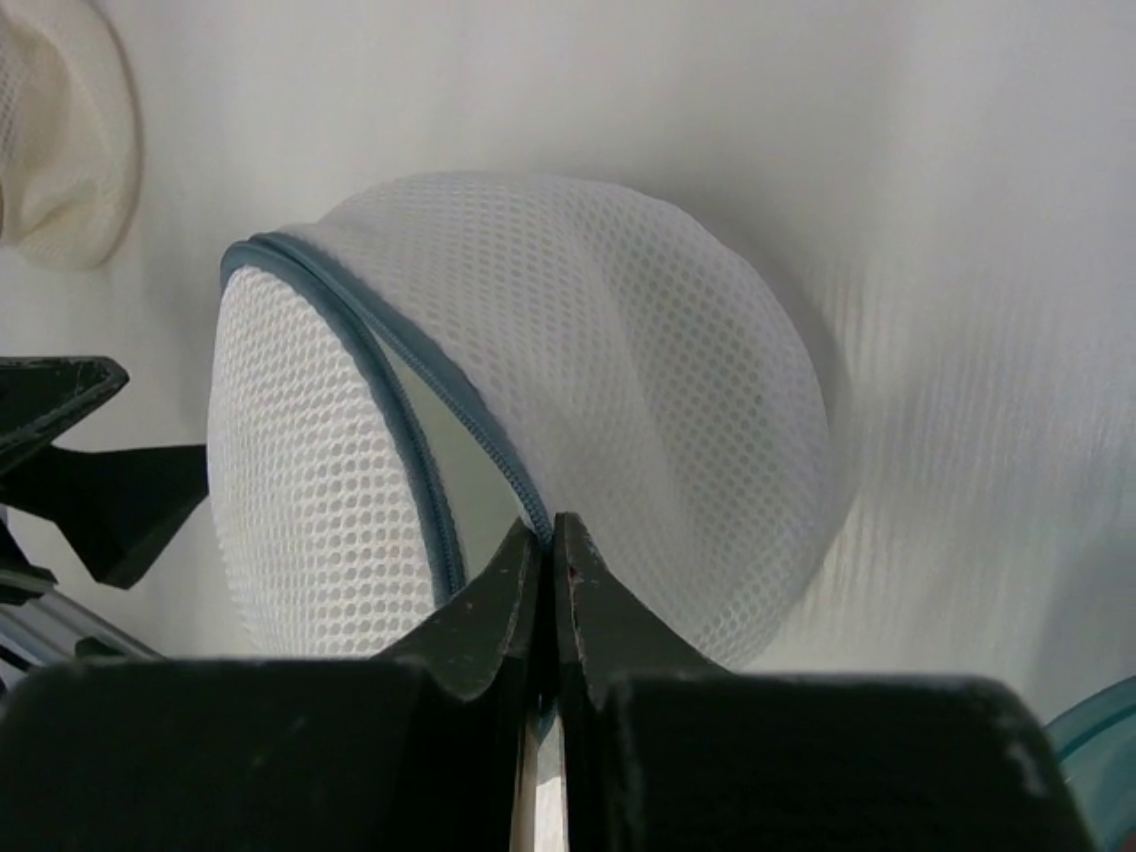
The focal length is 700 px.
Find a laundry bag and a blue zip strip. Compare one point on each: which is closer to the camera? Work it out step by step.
Laundry bag: at (613, 355), depth ~ 15.9 cm
Blue zip strip: at (412, 345), depth ~ 13.6 cm
Comparison: 13.6 < 15.9
Closer to the camera: blue zip strip
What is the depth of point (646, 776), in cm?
3.1
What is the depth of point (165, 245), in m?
0.39
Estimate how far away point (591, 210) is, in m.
0.18
